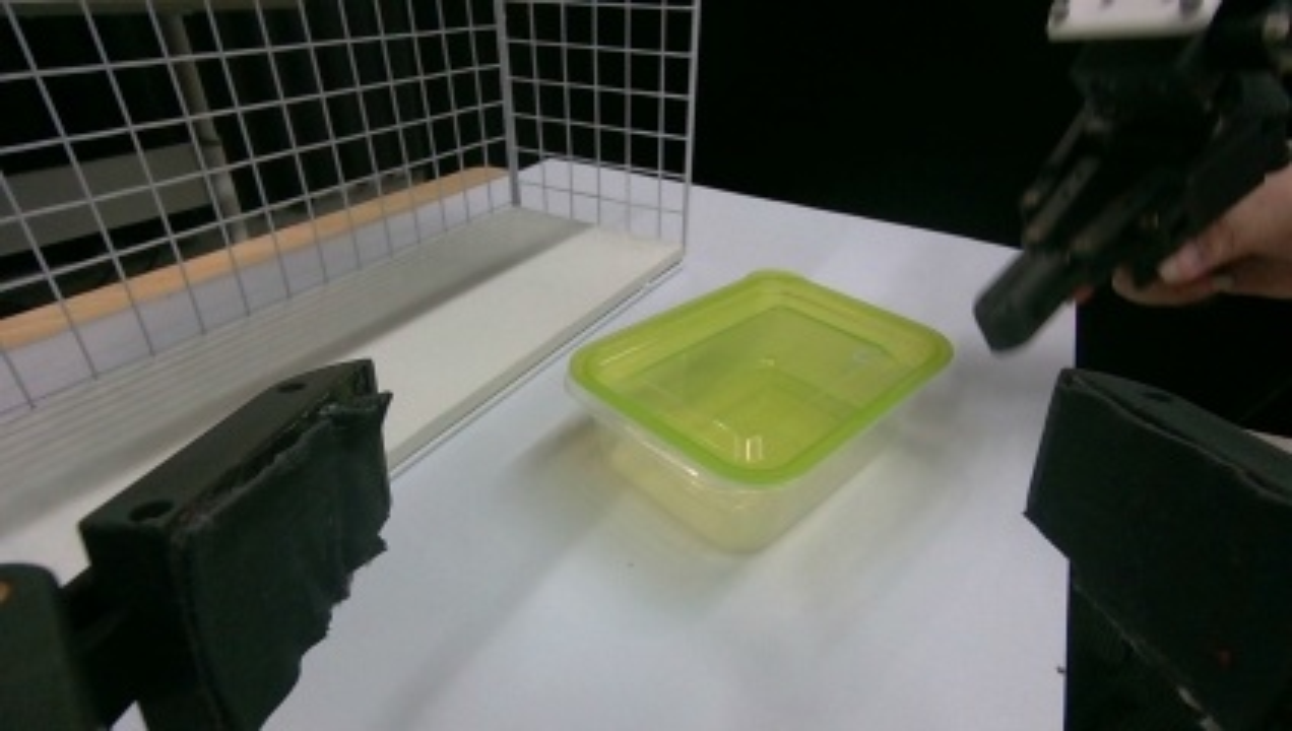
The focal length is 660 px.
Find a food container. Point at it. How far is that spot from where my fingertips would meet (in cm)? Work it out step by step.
Where the fingertips would meet: at (702, 409), depth ≈ 11.4 cm
Food container: at (738, 394), depth ≈ 34.2 cm
Ahead = object depth - fingertip depth = 34.2 - 11.4 = 22.8 cm
Right of the fingertips ≈ 3.8 cm
Down from the fingertips ≈ 0.7 cm
Distance = √(ahead² + right² + down²) = √(22.8² + 3.8² + 0.7²) = 23.1 cm
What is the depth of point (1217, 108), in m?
0.244
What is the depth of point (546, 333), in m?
0.366
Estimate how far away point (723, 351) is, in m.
0.339
